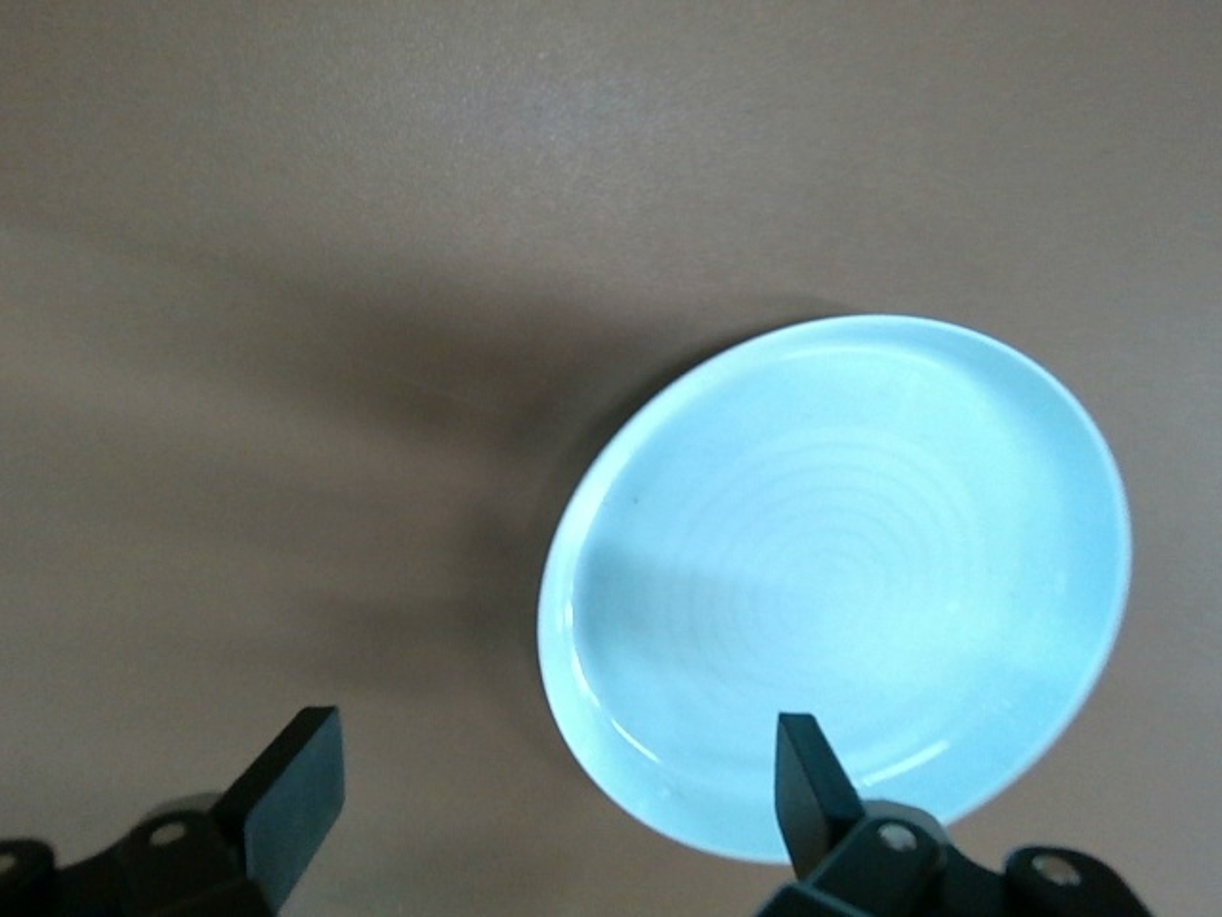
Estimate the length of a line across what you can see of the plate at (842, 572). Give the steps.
Actual size ≈ 18.6 cm
Edges: (539, 653), (1127, 515)
Size in pixels = √((1127 - 539)² + (653 - 515)²) = 604 px
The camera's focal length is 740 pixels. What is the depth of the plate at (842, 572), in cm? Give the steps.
Distance = focal length × actual size / size in pixels = 740 × 18.6 / 604 = 22.8 cm
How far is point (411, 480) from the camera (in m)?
0.22
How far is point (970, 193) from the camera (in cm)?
20.8
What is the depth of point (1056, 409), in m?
0.22
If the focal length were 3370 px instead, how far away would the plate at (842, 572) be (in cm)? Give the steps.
Distance = focal length × actual size / size in pixels = 3370 × 18.6 / 604 = 103.8 cm
